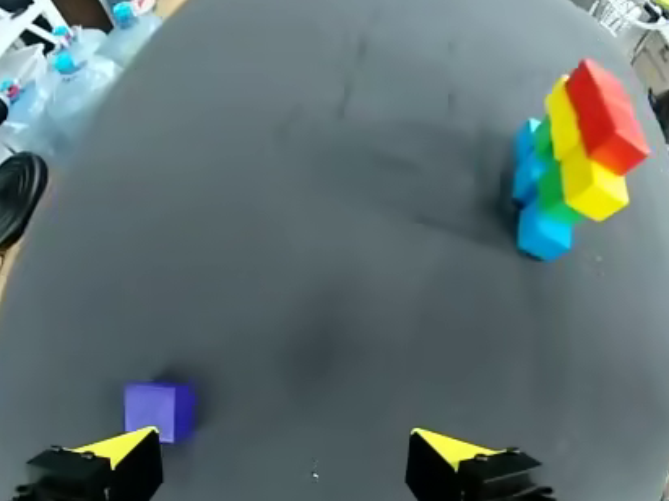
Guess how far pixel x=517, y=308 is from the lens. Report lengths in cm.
20.9 centimeters.
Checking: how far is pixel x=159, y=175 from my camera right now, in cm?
21.9 centimeters.
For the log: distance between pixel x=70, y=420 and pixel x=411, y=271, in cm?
24.8 centimeters.
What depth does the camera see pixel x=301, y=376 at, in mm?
183 millimeters.
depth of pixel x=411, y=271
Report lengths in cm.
21.0 centimeters.
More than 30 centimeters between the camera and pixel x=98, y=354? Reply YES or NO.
NO.
